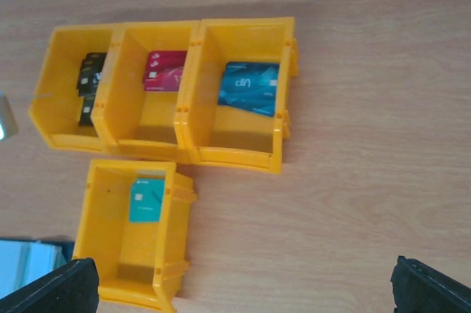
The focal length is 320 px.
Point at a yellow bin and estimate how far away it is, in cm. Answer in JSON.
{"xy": [138, 258], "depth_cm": 43.9}
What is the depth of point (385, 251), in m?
0.363
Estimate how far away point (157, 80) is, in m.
0.470
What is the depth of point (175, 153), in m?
0.416
